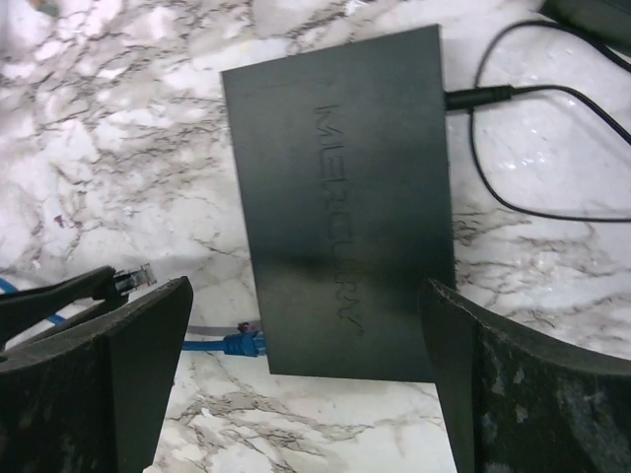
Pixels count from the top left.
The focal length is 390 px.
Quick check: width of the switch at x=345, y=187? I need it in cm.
Roughly 9.9 cm.
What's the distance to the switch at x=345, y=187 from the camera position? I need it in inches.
6.9 in.
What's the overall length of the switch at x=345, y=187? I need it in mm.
It comes to about 157 mm.
